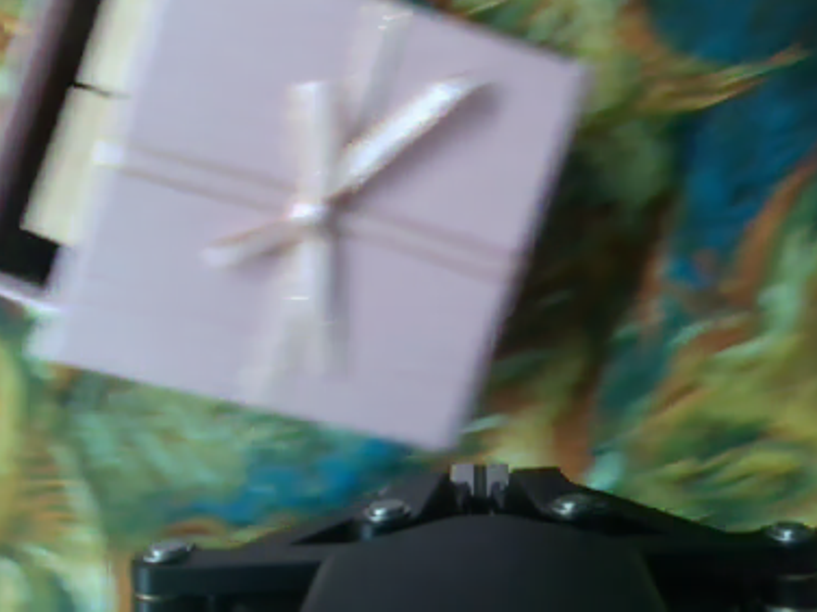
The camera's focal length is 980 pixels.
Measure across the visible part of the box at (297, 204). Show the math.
True size ≈ 20.2 cm
Edges: (4, 103), (517, 281)
Size in pixels = √((517 - 4)² + (281 - 103)²) = 543 px
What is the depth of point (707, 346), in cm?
41.1
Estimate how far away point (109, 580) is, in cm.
44.0
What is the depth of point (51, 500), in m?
0.44
